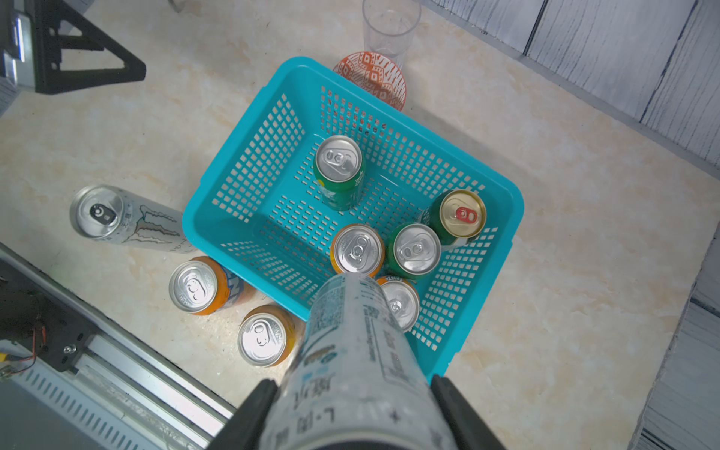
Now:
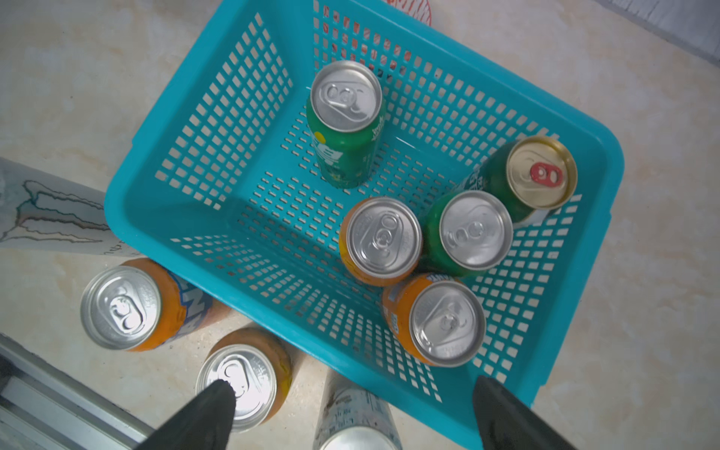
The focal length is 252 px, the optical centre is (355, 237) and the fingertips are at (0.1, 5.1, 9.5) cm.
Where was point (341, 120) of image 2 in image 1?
[335, 174]
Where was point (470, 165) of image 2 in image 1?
[432, 198]
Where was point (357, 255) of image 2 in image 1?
[340, 261]
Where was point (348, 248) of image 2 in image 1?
[335, 256]
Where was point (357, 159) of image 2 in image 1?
[346, 195]
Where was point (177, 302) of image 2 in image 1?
[226, 285]
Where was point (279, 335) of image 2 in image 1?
[289, 310]
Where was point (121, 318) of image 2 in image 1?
[192, 293]
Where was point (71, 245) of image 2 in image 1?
[154, 245]
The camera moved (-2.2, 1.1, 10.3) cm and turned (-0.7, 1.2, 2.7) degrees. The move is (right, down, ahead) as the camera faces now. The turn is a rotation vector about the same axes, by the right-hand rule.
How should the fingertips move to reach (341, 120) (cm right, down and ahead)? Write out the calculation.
Same point in image 1: (335, 174)
Lens distortion: small
Corrected for the turn = (335, 174) rotated by (0.7, -1.2, -2.7) degrees = (327, 172)
Parallax in y = 172 − 120 = 52 px
Pixels from centre = 172 − 237 = -65 px
Depth = (focal length × move down − pixels from centre × move ahead) / parallax = (252 × 1.1 − (-65) × 10.3) / 52 = (277.2 − (-669.5)) / 52 = 946.7 / 52 = 18.2 cm
Right of the camera ≈ -1.0 cm
Down from the camera ≈ -7.9 cm
Offset = (right, down, depth) − fingertips = (-1.0, -7.9, 18.2) − (0.1, 5.1, 9.5) = (-1.1, -13.0, 8.7) cm
Is that point where the fingertips would close? no
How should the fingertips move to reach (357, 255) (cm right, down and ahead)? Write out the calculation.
Same point in image 1: (340, 261)
Lens distortion: small
Corrected for the turn = (340, 261) rotated by (0.7, -1.2, -2.7) degrees = (336, 259)
Parallax in x = 336 − 357 = -21 px
Pixels from centre = 336 − 355 = -19 px
Depth = (focal length × move right − pixels from centre × move ahead) / parallax = (252 × (-2.2) − (-19) × 10.3) / (-21) = (-554.4 − (-195.7)) / (-21) = -358.7 / (-21) = 17.1 cm
Right of the camera = (x − centre x) × depth / focal length = (357 − 355) × 17.1 / 252 = 0.1 cm
Down from the camera = (y − centre y) × depth / focal length = (255 − 237) × 17.1 / 252 = 1.2 cm
Offset = (right, down, depth) − fingertips = (0.1, 1.2, 17.1) − (0.1, 5.1, 9.5) = (0.0, -3.9, 7.6) cm
Is that point where the fingertips would close? no
